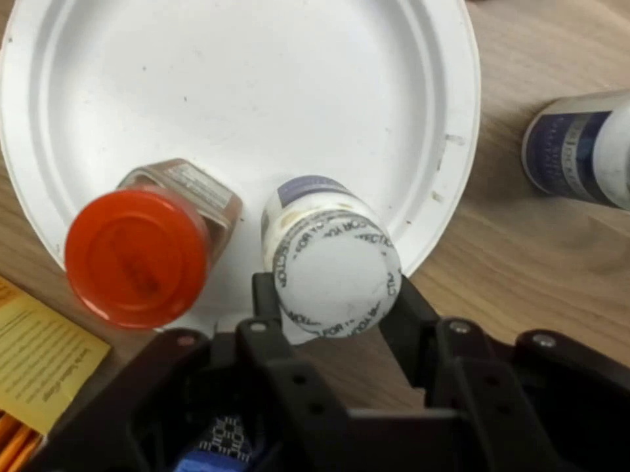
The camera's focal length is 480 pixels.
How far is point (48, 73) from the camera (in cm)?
22.9
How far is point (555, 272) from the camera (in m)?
0.244
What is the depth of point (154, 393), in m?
0.099
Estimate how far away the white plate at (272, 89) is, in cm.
22.2
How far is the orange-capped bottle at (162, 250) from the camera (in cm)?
14.3
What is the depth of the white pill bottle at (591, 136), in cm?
19.3
